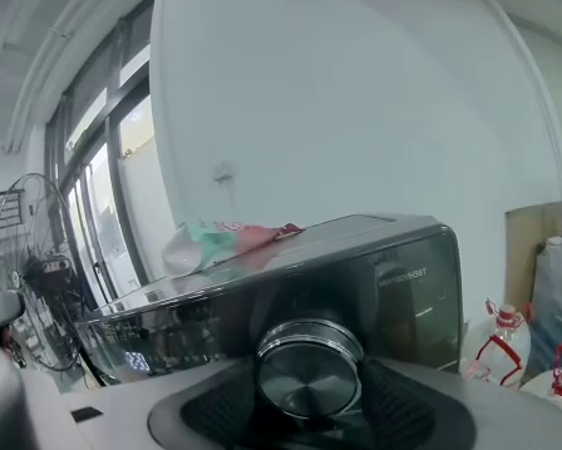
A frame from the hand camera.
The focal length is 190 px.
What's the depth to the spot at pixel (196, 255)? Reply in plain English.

Measured from the camera, the spot at pixel (196, 255) is 10.6 inches away.

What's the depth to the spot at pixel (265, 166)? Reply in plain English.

Measured from the camera, the spot at pixel (265, 166) is 37.1 inches away.

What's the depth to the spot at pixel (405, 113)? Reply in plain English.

Measured from the camera, the spot at pixel (405, 113) is 29.8 inches away.

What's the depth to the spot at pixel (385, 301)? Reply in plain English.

Measured from the camera, the spot at pixel (385, 301) is 3.2 inches away.

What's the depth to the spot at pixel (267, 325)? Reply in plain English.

Measured from the camera, the spot at pixel (267, 325) is 3.6 inches away.

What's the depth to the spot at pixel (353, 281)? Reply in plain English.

Measured from the camera, the spot at pixel (353, 281) is 3.3 inches away.

